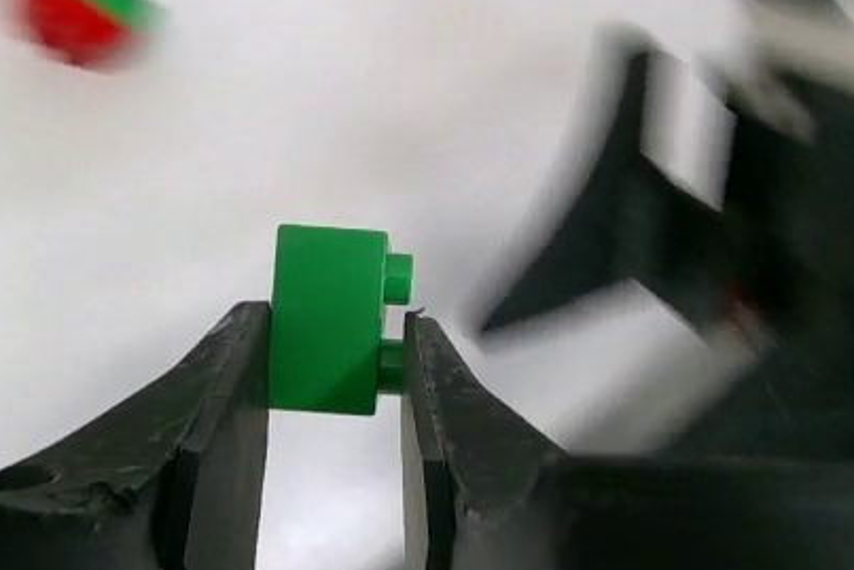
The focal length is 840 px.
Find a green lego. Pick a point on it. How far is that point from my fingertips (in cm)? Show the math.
Where the fingertips would meet: at (334, 330), depth ≈ 14.9 cm
Green lego: at (337, 276), depth ≈ 14.1 cm
Forward = object depth - fingertip depth = 14.1 - 14.9 = -0.8 cm
Right of the fingertips ≈ 0.1 cm
Down from the fingertips ≈ -1.0 cm
Distance = √(forward² + right² + down²) = √((-0.8)² + 0.1² + (-1.0)²) = 1.3 cm
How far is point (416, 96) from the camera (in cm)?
51.3
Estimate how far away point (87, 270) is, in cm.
39.8
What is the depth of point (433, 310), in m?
0.488
